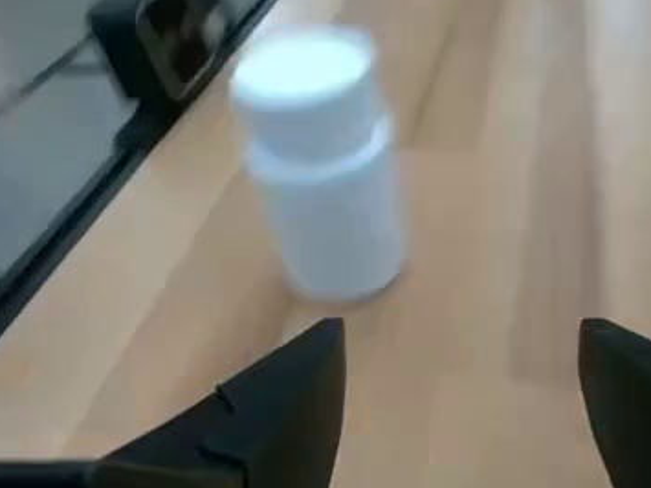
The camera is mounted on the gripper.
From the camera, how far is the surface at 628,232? ~18.2 centimeters
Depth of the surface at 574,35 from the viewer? ~28.0 centimeters
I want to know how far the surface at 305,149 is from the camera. ~14.9 centimeters
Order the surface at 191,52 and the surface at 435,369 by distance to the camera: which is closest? the surface at 435,369
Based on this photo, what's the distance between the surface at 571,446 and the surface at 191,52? ~23.7 centimeters
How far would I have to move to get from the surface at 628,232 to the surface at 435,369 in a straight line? ~8.1 centimeters
